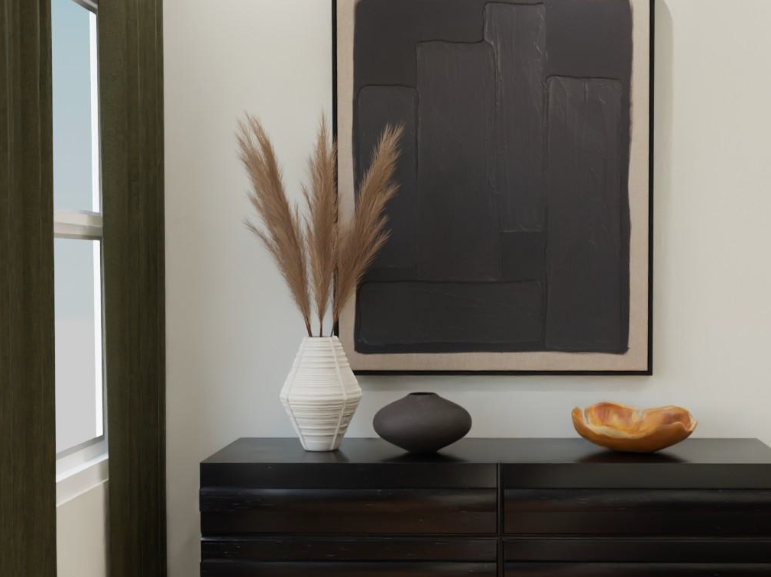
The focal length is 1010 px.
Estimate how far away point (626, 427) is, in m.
3.010
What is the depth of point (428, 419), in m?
2.959
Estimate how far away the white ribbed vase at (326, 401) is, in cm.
301.8
